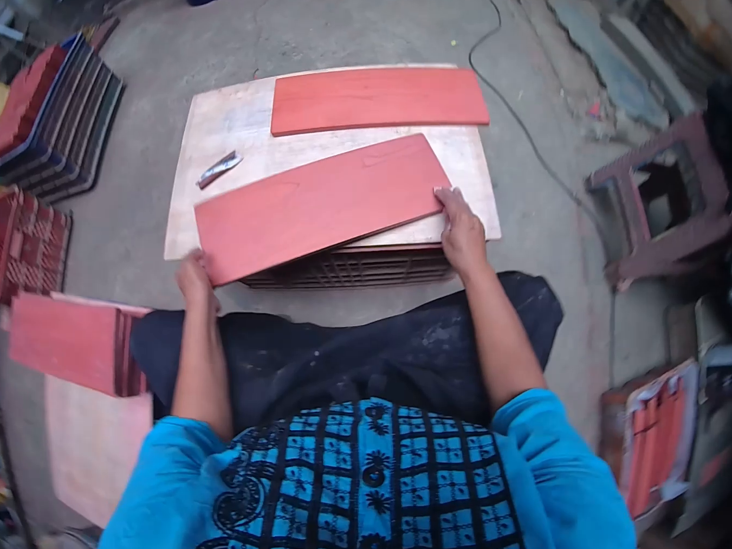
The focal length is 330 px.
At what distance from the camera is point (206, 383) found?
1.175ft

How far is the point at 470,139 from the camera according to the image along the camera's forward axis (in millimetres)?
564

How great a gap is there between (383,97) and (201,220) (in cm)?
40.1

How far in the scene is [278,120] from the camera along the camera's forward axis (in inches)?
22.47

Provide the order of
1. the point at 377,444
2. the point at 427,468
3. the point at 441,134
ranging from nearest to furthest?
the point at 427,468, the point at 377,444, the point at 441,134

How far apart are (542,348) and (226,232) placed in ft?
1.68

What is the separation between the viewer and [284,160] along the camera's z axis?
569 mm

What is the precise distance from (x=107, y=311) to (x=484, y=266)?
0.59 metres

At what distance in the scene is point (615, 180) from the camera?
2.379 feet

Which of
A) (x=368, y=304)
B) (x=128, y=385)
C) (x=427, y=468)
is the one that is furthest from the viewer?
(x=368, y=304)

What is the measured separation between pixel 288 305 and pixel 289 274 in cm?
13.9

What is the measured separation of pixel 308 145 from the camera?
0.57 meters

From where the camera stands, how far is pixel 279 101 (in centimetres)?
57.6

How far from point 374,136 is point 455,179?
16.4 cm

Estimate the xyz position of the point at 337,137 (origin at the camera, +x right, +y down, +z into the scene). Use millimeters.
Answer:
(-50, -249, 570)

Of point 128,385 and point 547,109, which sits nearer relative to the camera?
point 128,385

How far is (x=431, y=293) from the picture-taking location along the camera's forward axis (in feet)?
2.78

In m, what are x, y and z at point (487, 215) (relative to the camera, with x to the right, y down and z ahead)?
(0.205, -0.097, 0.531)

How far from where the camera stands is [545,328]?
17.09 inches

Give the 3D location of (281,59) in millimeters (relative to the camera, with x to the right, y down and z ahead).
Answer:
(-300, -796, 1017)

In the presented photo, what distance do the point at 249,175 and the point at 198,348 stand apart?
1.107ft

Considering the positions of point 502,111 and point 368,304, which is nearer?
point 368,304

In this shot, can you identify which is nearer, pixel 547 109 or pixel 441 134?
pixel 441 134
